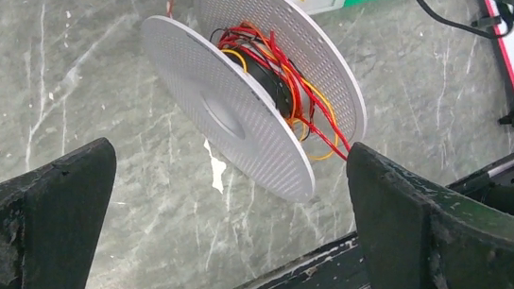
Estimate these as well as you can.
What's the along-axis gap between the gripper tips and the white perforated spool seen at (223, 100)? 11.5 cm in the pointing direction.
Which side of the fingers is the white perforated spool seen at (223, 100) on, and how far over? Roughly 1.3 cm left.
